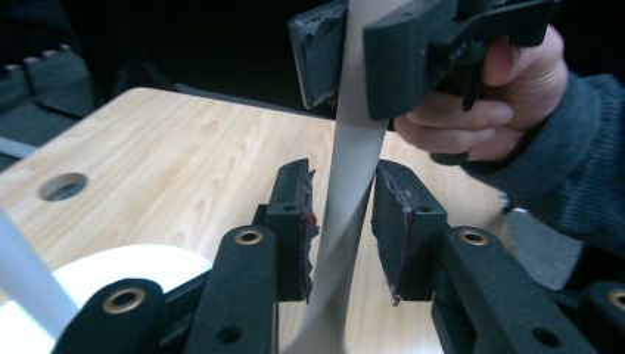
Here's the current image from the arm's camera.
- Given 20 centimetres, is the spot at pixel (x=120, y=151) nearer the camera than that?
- No.
